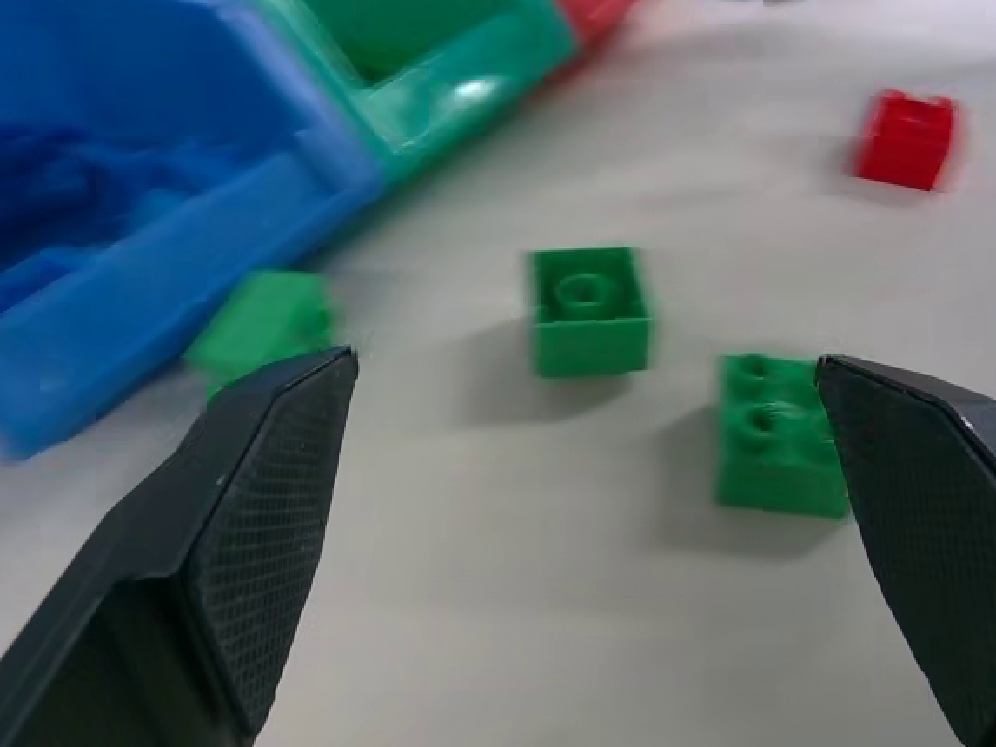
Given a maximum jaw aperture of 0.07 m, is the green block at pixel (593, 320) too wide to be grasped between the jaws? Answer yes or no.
No.

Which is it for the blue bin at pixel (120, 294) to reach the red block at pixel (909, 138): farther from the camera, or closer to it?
Farther.

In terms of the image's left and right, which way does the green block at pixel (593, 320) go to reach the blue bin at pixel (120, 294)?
Left.

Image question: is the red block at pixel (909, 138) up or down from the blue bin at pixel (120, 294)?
Up.

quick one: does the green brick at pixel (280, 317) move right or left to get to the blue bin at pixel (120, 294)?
Left.

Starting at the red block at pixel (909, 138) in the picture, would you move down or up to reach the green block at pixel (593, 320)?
Down.

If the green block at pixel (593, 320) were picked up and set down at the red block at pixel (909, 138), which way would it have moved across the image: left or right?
Right.

